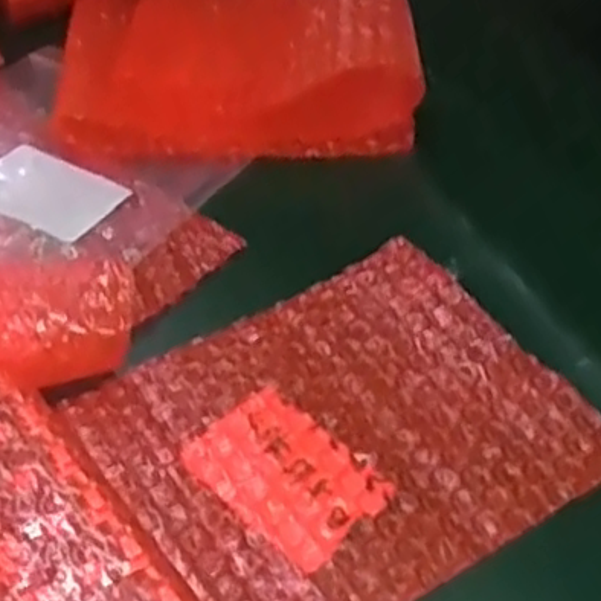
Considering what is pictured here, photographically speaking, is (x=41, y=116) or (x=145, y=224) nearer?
(x=145, y=224)

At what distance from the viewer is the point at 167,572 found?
11.67 inches

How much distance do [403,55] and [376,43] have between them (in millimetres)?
16

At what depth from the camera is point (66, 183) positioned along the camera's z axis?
1.457ft

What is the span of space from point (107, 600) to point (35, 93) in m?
0.316

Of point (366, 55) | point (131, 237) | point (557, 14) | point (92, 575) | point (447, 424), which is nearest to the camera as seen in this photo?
point (92, 575)

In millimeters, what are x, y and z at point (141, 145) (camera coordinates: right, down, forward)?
(-82, -79, 484)

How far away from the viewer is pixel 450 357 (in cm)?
39.6

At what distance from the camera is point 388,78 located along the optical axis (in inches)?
19.04

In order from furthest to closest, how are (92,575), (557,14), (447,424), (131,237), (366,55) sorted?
(557,14), (366,55), (131,237), (447,424), (92,575)

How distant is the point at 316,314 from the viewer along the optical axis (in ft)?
1.352

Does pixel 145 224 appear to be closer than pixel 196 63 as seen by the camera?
Yes

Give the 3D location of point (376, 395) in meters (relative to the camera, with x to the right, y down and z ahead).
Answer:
(0.030, 0.039, 0.383)

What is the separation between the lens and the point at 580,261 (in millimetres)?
1782

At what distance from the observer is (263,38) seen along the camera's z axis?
0.523 metres

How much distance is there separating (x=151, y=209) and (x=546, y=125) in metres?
1.553

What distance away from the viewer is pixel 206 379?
1.252ft

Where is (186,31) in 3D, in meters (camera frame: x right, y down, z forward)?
(-0.064, -0.150, 0.533)

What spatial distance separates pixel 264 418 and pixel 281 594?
0.241ft

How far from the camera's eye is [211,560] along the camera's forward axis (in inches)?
12.85

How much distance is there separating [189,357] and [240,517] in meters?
0.079

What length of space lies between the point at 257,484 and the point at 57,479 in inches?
2.92

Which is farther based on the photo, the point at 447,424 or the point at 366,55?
the point at 366,55
